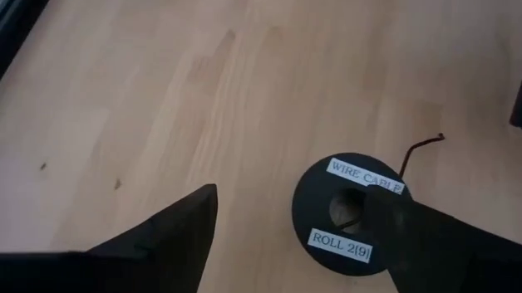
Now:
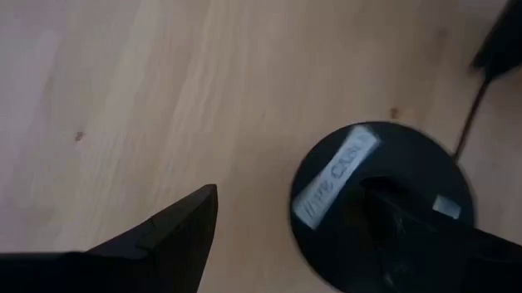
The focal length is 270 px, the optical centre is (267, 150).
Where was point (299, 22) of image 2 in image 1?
[280, 101]
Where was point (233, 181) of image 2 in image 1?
[234, 214]
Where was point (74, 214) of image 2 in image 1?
hidden
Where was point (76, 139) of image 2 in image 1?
[115, 188]
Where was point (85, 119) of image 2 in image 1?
[125, 171]
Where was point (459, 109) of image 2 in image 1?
[392, 158]
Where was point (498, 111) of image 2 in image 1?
[419, 158]
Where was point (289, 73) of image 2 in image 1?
[274, 136]
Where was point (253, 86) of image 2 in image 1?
[248, 145]
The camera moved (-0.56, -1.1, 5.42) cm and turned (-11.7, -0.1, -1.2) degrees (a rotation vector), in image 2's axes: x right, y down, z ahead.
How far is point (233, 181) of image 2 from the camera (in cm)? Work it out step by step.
Same point in image 1: (234, 214)
Lens distortion: small
Corrected for the turn = (234, 214) rotated by (11.7, 0.1, 1.2) degrees = (235, 157)
Parallax in y = 157 − 181 = -24 px
Pixels from centre = 157 − 150 = 7 px
Depth = (focal length × move down − pixels from centre × move ahead) / parallax = (270 × (-1.1) − 7 × 5.42) / (-24) = (-297 − 37.94) / (-24) = -334.94 / (-24) = 14.0 cm
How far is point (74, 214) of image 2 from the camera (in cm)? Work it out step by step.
Same point in image 1: hidden, so can't triangulate
Estimated depth ≈ 14.7 cm
